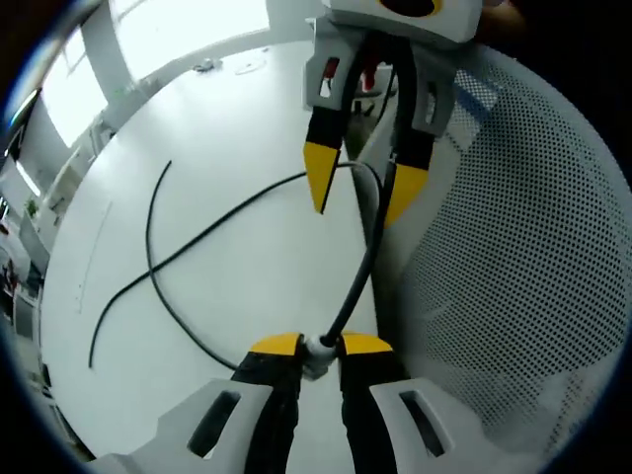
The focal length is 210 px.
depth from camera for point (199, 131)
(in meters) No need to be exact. 0.41 m
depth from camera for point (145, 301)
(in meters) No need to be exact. 0.21 m
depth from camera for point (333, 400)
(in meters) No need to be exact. 0.16 m
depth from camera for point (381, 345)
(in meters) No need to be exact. 0.09 m
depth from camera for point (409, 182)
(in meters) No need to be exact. 0.11 m
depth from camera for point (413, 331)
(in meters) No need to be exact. 0.19 m
